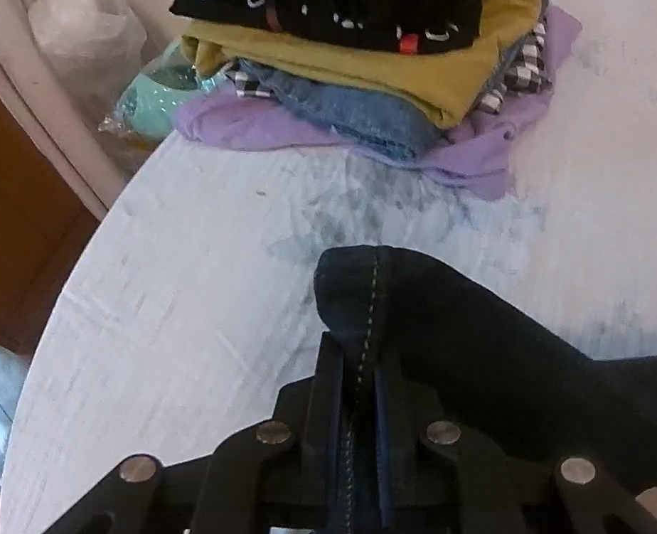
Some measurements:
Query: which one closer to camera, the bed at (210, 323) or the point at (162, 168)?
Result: the bed at (210, 323)
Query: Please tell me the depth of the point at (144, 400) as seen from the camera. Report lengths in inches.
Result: around 9.1 inches
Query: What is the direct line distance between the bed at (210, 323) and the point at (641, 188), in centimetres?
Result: around 28.0 centimetres
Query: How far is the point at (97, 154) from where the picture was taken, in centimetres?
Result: around 108.5 centimetres
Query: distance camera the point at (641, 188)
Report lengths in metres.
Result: around 0.227 metres
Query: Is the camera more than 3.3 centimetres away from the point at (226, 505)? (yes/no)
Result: yes
